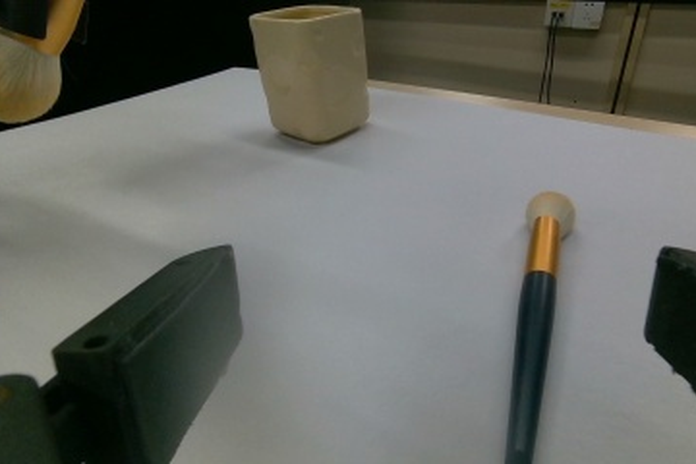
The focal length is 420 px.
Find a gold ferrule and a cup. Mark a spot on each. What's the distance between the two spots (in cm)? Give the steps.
Gold ferrule: at (544, 244), depth ≈ 22.7 cm
Cup: at (308, 37), depth ≈ 34.1 cm
Offset in the image plane ≈ 22.6 cm
Depth offset = 34.1 − 22.7 = 11.4 cm
Straight-line distance = √(offset in the image plane² + depth offset²) = √(22.6² + 11.4²) = 25.3 cm
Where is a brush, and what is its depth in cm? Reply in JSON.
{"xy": [550, 209], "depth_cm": 24.8}
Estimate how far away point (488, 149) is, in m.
0.376
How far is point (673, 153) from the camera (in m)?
0.356
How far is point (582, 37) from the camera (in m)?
1.325
